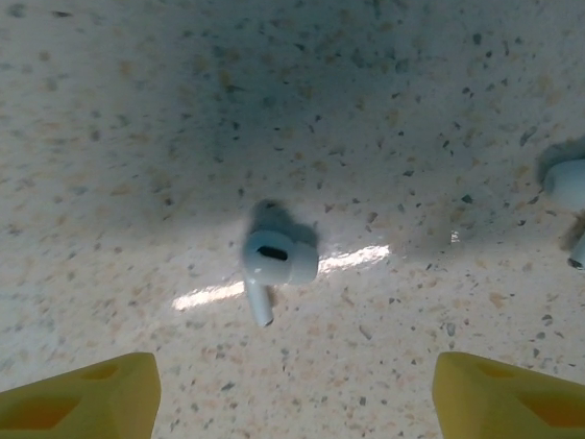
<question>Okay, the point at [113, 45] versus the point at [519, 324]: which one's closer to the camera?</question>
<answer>point at [113, 45]</answer>
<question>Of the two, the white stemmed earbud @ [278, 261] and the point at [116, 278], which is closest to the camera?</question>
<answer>white stemmed earbud @ [278, 261]</answer>
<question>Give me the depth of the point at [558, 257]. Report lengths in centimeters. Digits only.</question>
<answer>11.5</answer>
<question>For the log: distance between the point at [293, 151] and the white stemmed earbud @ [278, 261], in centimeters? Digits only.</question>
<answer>3.0</answer>
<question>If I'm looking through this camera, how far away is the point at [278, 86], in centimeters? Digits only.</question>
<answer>10.4</answer>
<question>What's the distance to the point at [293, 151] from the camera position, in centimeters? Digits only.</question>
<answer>11.0</answer>
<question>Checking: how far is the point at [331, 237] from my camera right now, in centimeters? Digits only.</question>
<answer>11.9</answer>
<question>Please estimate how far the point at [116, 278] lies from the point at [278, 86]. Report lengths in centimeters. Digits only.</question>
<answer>8.1</answer>
